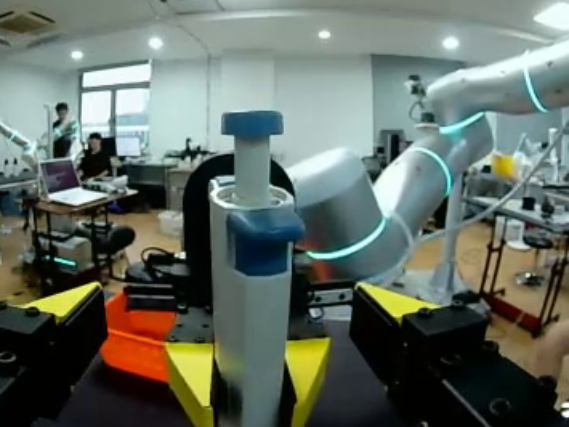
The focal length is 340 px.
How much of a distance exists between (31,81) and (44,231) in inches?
146.08

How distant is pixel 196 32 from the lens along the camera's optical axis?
386.4cm

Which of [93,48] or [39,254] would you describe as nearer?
[39,254]

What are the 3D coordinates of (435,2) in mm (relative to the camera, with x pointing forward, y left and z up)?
(2905, -1743, 2148)

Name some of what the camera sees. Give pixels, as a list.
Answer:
- pipette [250,342]

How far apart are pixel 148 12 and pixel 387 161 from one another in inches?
154.27

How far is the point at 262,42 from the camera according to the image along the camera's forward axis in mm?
4435

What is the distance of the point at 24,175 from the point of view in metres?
2.664

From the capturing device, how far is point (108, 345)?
0.449 m

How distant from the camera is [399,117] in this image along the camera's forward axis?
200.74 inches

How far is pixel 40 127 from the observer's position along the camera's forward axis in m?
4.551

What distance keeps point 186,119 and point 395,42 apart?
3.453 metres

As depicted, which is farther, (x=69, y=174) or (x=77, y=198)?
(x=69, y=174)

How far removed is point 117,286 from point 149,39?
11.242 feet

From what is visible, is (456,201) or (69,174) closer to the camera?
(69,174)

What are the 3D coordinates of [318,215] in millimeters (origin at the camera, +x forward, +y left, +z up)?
(359, -36, -3)

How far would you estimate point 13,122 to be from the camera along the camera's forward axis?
388.1cm

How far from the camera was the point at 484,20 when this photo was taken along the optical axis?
311.3cm
